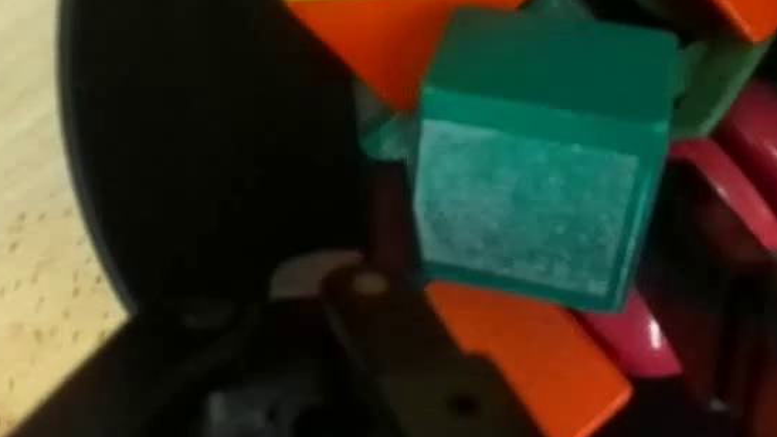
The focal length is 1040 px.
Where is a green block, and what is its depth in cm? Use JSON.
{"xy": [553, 87], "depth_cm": 13.9}
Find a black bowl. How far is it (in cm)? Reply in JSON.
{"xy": [226, 87], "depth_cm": 16.6}
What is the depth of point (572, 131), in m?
0.136
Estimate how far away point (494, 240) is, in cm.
14.8
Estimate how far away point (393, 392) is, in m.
0.096
